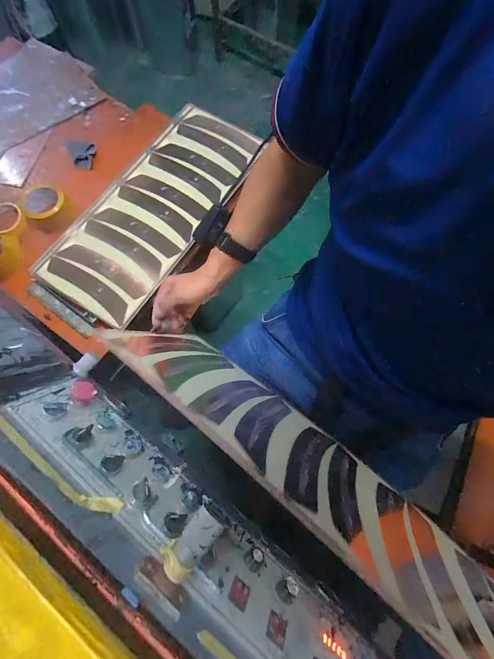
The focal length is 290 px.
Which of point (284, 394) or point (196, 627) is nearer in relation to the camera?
point (196, 627)

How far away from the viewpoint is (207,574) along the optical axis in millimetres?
370

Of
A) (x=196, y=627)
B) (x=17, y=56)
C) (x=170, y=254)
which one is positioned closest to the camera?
(x=196, y=627)

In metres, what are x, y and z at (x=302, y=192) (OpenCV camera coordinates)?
(0.081, -0.202, 0.432)

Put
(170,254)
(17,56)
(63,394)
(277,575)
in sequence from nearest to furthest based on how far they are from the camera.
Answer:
(277,575)
(63,394)
(170,254)
(17,56)

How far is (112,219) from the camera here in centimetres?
71.8

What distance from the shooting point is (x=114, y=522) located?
365 mm

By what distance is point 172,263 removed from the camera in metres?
0.69

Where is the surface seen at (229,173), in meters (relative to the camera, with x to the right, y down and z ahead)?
(-0.045, -0.407, 0.767)

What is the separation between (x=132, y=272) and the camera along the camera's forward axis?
2.210ft

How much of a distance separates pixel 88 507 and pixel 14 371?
25.4cm

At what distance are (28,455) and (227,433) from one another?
0.25m

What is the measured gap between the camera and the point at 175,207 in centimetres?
73.1

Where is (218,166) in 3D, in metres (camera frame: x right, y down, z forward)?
(-0.074, -0.425, 0.768)

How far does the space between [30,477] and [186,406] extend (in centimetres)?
20.3

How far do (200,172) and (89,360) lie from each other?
0.54 m

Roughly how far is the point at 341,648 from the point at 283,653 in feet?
0.33

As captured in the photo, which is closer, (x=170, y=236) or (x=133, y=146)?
(x=170, y=236)

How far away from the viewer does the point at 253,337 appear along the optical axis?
1.856 ft

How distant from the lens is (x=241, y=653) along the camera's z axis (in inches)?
12.60

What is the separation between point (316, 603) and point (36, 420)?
1.566 ft

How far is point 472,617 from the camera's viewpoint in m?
0.39

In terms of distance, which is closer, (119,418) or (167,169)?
(119,418)
